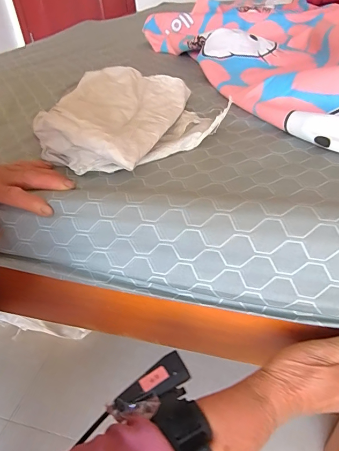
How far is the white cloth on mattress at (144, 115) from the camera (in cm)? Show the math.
Opposite edges: (33, 127), (231, 104)
True size ≈ 25.3 cm
Size in the image = √((231 − 33)² + (127 − 104)²) = 199 px
Focal length ≈ 350 px
Depth = focal length × true size / size in the image = 350 × 25.3 / 199 = 44.5 cm
